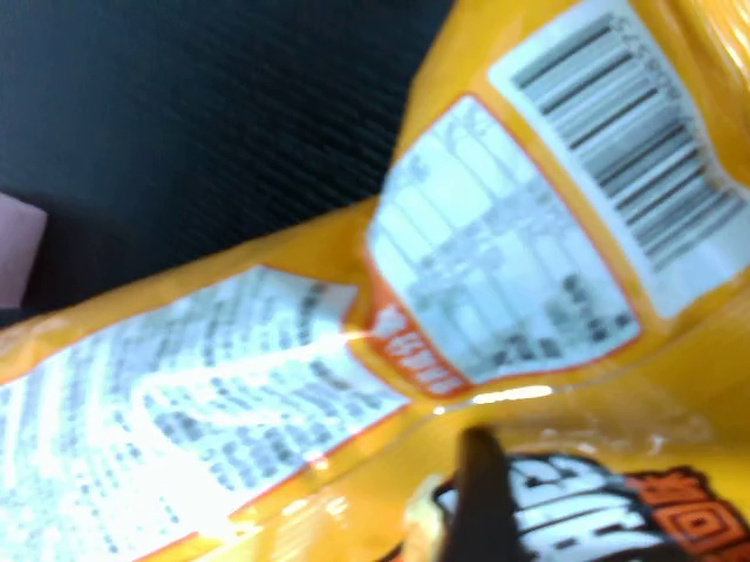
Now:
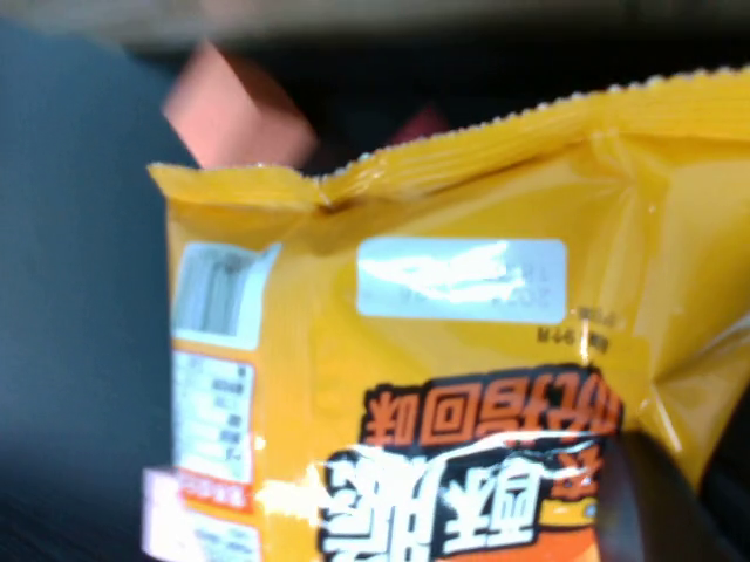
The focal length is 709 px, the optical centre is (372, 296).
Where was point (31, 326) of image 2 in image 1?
out of view
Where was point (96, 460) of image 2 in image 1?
out of view
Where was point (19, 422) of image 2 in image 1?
out of view
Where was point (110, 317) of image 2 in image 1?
out of view
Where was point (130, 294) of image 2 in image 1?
out of view
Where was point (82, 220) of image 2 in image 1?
out of view
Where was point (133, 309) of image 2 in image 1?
out of view
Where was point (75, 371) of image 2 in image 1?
out of view
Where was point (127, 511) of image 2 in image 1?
out of view
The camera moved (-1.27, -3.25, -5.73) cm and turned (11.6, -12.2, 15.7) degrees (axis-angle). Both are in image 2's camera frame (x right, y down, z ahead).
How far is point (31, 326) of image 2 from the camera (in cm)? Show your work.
In image 1: out of view, so can't triangulate
Estimated depth ~ 40.7 cm
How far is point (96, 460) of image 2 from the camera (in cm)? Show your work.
In image 1: out of view, so can't triangulate
Estimated depth ~ 37.4 cm
